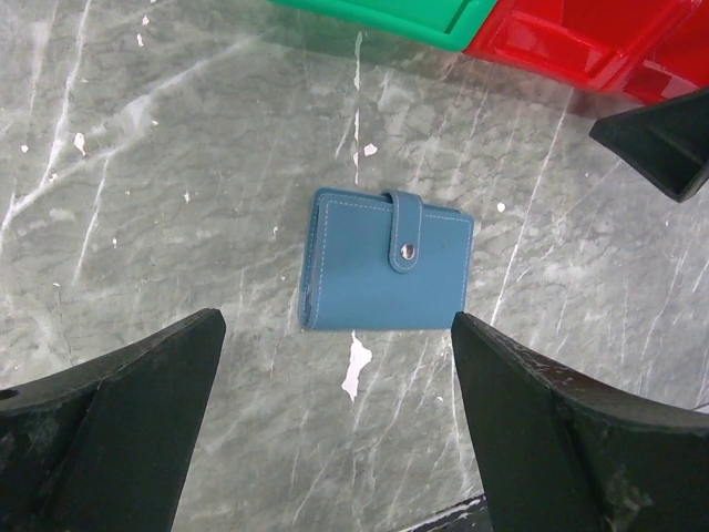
Q: what depth is the surface at (428, 466) at
[centimeters]
A: 30.8 cm
Q: please estimate depth for the surface at (646, 19)
[centimeters]
A: 25.8 cm
Q: Estimate depth: the surface at (149, 358). [centimeters]
A: 10.1 cm
Q: For this image, determine the depth of the surface at (545, 159). [centimeters]
A: 32.2 cm
Q: How far is it from the surface at (149, 358) over to the surface at (428, 466)? [centimeters]
A: 25.9 cm
